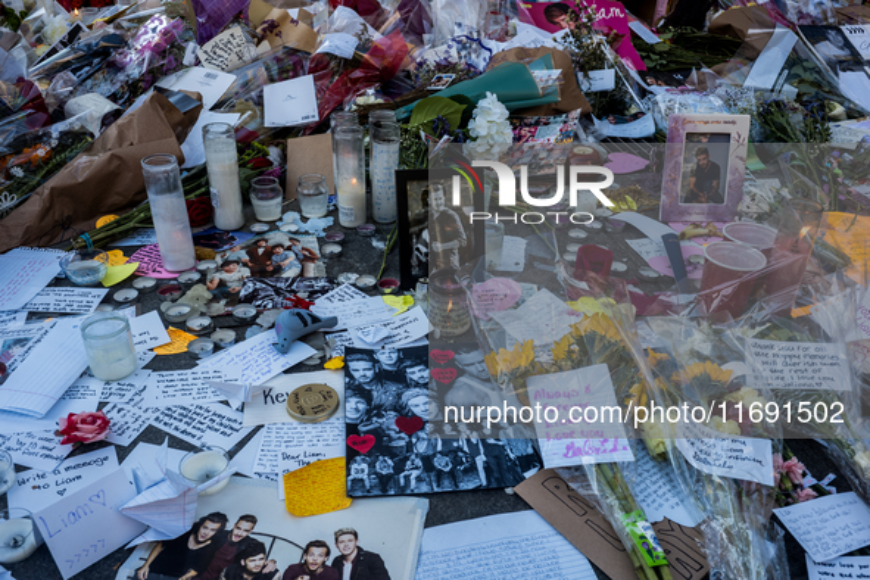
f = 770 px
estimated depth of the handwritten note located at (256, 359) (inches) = 46.5
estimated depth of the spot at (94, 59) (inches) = 68.9
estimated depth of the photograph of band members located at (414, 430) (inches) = 41.6
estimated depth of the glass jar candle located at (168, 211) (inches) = 52.8
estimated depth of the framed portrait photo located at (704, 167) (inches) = 57.9
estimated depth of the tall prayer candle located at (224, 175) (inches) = 58.0
